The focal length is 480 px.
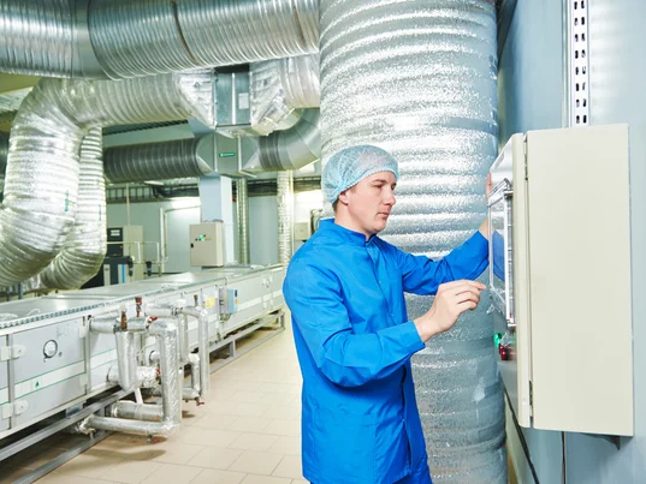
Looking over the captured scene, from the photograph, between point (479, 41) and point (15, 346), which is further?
point (15, 346)

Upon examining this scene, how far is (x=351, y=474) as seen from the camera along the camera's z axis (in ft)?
3.91

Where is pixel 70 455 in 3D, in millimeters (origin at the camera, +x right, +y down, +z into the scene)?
(-1399, 1186, 2650)

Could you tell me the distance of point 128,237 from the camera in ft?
23.3

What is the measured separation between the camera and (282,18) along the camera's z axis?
2.54m

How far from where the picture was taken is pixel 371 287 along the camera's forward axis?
4.09 ft

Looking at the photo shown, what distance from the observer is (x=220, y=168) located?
207 inches

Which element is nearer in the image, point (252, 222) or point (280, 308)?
point (280, 308)

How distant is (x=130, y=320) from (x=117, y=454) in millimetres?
766

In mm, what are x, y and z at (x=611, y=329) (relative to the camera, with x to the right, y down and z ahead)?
(482, 147, 824)

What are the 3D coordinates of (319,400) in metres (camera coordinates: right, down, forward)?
(-0.01, 0.41, 1.24)

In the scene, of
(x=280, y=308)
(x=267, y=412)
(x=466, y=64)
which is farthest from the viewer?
(x=280, y=308)

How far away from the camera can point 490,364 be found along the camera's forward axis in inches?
60.0

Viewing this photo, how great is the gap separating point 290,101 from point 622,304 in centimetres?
300

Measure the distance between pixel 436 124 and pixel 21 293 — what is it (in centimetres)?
551

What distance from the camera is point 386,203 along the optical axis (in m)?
1.29

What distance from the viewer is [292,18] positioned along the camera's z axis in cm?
253

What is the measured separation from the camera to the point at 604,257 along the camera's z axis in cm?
82

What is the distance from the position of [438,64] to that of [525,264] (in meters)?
0.79

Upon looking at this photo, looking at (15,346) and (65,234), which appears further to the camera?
(65,234)

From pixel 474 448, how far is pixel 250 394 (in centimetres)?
246

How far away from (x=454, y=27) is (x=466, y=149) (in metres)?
0.36

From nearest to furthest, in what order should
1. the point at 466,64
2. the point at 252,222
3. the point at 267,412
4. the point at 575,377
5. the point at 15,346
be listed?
the point at 575,377 → the point at 466,64 → the point at 15,346 → the point at 267,412 → the point at 252,222
